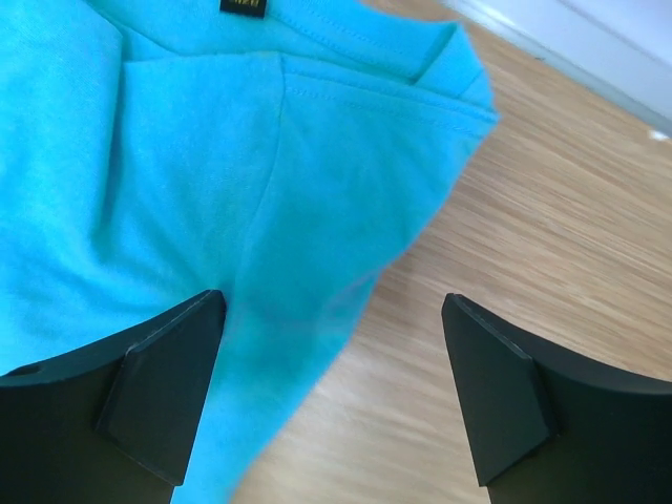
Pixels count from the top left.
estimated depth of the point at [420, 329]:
18.4 centimeters
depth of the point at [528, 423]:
8.4 centimeters
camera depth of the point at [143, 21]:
14.6 centimeters
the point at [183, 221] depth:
15.3 centimeters
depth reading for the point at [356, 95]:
15.7 centimeters
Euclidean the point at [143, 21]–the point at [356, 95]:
8.1 centimeters
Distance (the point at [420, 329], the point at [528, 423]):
10.0 centimeters
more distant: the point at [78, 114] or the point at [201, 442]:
The point at [201, 442]
